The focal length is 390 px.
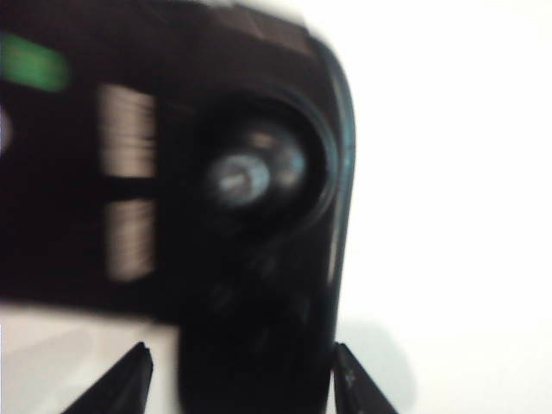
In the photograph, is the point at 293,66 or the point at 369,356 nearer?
the point at 293,66

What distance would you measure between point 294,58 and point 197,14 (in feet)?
0.089

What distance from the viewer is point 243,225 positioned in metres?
0.112

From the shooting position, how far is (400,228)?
12.4cm

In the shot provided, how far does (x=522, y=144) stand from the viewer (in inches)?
4.39

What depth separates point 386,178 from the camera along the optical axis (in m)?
0.118

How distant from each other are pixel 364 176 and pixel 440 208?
25 millimetres

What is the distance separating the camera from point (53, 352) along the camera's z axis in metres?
0.151

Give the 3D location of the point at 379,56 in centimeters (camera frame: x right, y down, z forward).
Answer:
(2.7, -4.1, 10.7)

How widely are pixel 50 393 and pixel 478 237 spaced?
0.171 metres

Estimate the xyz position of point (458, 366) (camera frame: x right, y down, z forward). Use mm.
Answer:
(62, 56, 137)

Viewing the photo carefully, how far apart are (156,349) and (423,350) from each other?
9.5 cm

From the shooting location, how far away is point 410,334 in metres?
0.135

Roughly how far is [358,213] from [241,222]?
0.123ft

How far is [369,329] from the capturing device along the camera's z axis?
13.6 centimetres

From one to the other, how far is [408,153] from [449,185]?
16mm

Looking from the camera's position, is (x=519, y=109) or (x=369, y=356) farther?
(x=369, y=356)

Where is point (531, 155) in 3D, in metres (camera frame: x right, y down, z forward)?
(0.072, -0.014, 0.112)

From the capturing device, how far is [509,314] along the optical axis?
0.424 feet

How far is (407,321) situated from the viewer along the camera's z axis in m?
0.133

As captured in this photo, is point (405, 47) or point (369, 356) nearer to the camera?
point (405, 47)
